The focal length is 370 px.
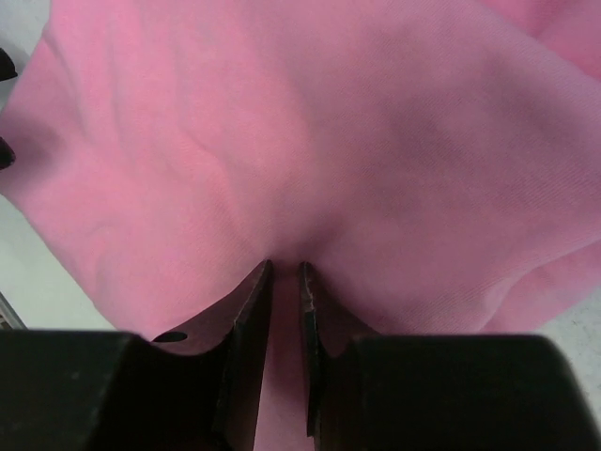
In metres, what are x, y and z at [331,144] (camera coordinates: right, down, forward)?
(0.010, -0.028, 0.120)

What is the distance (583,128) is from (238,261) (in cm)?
11.5

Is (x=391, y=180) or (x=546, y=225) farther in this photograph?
(x=391, y=180)

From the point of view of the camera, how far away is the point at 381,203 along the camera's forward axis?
0.118 meters

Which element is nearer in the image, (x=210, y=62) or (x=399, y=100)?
(x=399, y=100)

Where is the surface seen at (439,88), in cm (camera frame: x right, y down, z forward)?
(3.8, -3.9, 10.1)

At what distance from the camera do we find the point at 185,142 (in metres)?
0.144

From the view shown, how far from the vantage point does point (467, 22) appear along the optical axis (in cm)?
9.4

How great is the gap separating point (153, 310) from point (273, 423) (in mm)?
69

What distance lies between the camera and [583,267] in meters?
0.115

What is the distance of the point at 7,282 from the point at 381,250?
0.267 m

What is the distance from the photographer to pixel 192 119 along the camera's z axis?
0.461 feet

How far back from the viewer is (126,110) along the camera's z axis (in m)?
0.151

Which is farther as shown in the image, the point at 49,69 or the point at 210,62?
the point at 49,69

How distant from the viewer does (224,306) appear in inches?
3.86

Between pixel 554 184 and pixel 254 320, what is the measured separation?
82 millimetres

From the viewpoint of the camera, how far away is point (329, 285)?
0.427ft
